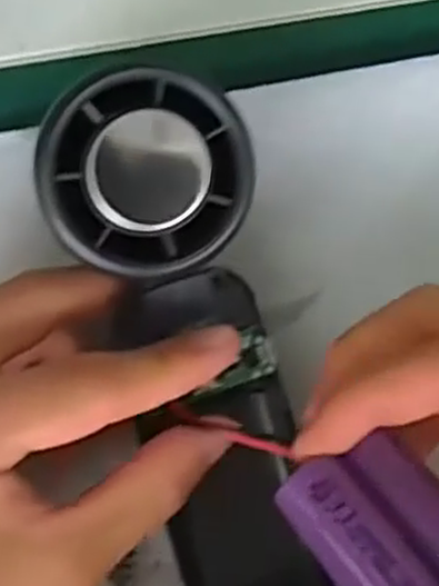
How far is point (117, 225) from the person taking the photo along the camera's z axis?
21.2 centimetres

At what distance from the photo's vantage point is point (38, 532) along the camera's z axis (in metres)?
0.204

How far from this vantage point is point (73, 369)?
0.211 m

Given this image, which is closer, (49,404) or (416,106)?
(49,404)

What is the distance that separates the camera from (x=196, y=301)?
9.42 inches

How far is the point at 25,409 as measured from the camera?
20.3cm

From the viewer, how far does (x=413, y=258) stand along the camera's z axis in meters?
0.265

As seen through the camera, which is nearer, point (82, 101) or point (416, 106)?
point (82, 101)

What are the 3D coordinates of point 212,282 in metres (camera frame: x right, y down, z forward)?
(-0.002, -0.003, 0.240)

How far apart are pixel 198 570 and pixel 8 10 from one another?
0.187 metres

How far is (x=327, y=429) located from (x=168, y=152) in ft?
0.255

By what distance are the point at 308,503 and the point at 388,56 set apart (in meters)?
0.145

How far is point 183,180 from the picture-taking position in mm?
213

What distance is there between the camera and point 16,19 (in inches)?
11.05

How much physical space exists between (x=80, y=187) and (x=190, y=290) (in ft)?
0.154

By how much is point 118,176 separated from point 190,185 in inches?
0.72

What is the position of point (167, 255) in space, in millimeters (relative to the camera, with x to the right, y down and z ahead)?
(-13, -10, 216)

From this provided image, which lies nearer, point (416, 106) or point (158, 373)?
point (158, 373)

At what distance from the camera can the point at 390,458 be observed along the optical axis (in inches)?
8.30

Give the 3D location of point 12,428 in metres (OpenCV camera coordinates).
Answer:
(-0.047, 0.030, 0.201)
